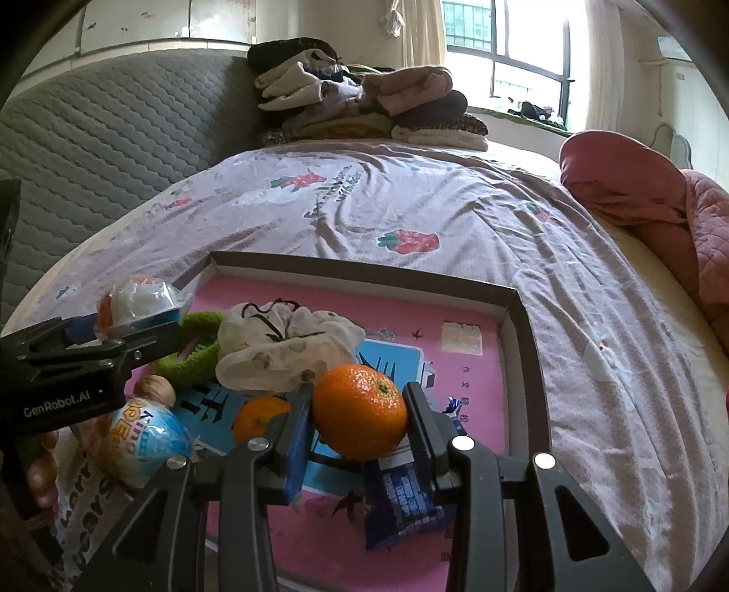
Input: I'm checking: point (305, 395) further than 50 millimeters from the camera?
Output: Yes.
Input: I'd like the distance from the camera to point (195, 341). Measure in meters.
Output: Roughly 0.19 meters.
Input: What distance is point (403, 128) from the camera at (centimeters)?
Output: Roughly 88 centimeters.
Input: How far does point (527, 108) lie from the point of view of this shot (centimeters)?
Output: Roughly 177 centimeters.
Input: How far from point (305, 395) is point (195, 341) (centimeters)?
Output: Roughly 14 centimeters.
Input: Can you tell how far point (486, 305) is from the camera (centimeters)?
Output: Roughly 21 centimeters.
